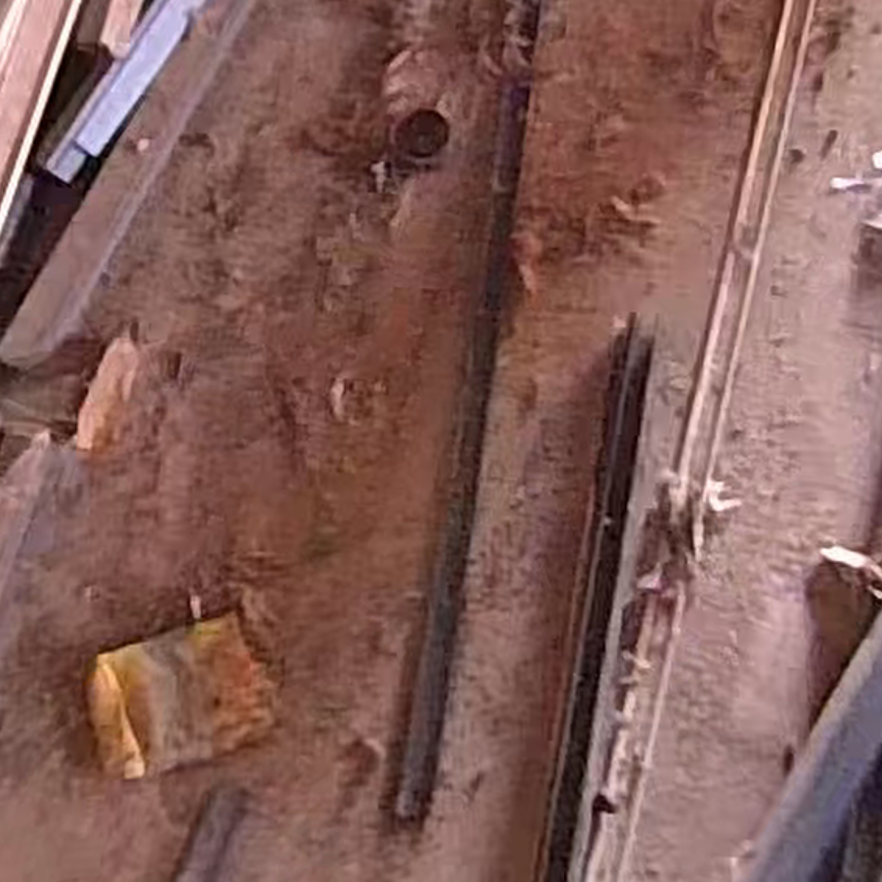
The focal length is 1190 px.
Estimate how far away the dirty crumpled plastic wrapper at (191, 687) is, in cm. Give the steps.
Endpoints: (89, 731), (268, 670)
Actual size ~ 10.2 cm
Apparent size = sqrt((268 - 89)**2 + (731 - 670)**2) = 189 px
Distance from the camera = focal length * actual size / apparent size = 1190 * 10.2 / 189 = 64.2 cm
